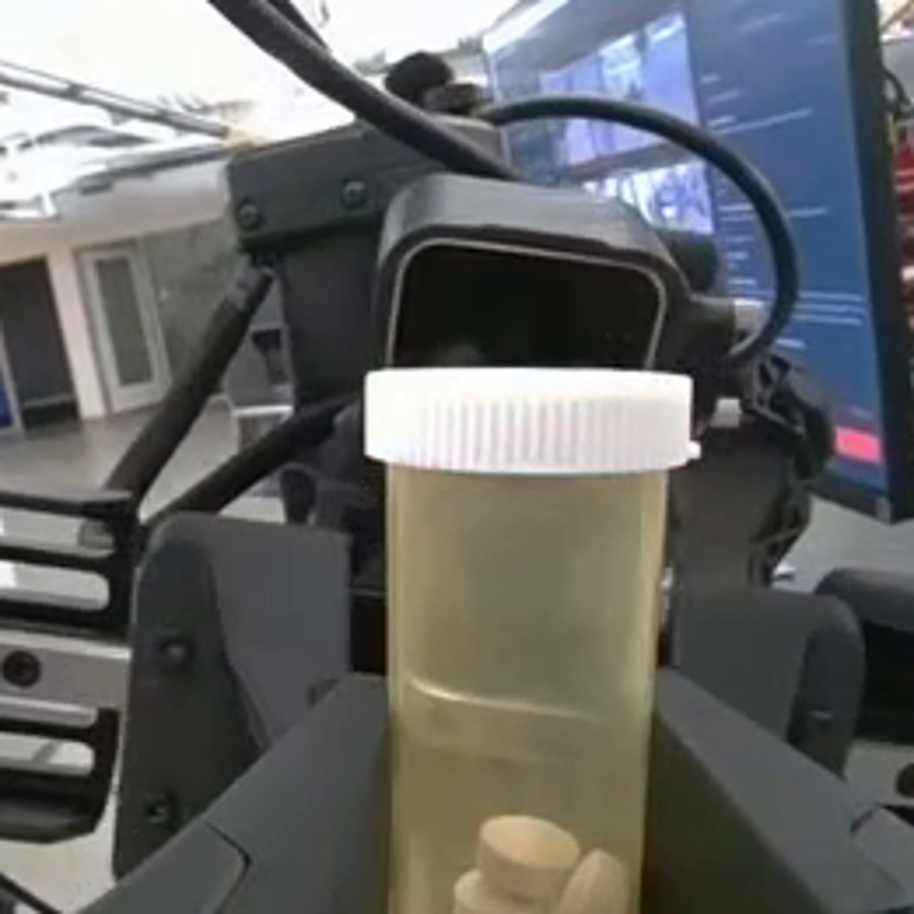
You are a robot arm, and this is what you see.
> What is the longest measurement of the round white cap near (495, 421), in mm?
25 mm
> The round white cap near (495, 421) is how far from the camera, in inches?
3.3 in
